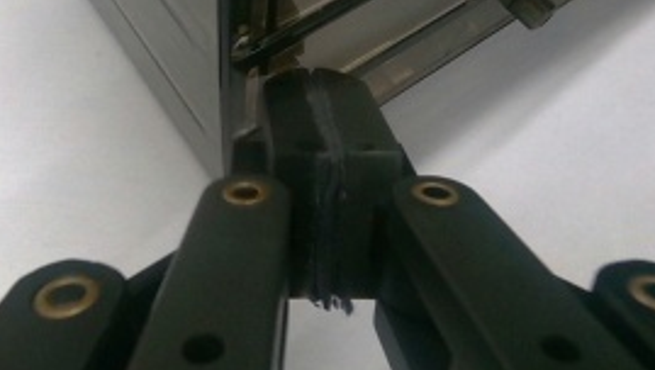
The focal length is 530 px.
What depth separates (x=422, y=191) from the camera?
3.27 inches

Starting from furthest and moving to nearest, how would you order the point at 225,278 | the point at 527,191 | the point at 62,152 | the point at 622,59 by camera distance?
the point at 622,59, the point at 527,191, the point at 62,152, the point at 225,278

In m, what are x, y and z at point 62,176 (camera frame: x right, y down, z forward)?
(-0.074, -0.002, 0.140)

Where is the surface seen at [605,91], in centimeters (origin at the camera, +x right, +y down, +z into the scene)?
(8.9, -3.1, 17.9)

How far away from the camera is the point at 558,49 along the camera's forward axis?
18.1 centimetres

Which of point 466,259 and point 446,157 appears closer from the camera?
point 466,259

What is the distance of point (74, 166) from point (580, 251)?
146mm

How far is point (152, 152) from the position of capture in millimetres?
147

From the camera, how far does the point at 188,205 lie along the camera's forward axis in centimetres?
14.4

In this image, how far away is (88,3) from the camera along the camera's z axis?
0.158 m

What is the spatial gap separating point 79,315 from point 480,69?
0.485ft

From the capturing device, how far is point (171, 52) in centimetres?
9.9

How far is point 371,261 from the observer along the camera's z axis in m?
0.089

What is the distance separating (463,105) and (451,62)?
0.61 inches

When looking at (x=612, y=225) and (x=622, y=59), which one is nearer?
(x=612, y=225)

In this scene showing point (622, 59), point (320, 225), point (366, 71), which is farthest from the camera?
point (622, 59)

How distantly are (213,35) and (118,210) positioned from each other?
0.274 ft

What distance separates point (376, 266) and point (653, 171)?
0.125 metres

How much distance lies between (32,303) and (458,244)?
2.09 inches

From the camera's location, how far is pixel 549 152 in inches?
6.61

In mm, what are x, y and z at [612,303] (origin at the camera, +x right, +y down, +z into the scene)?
(33, 14, 65)

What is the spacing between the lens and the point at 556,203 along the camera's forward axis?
0.534ft
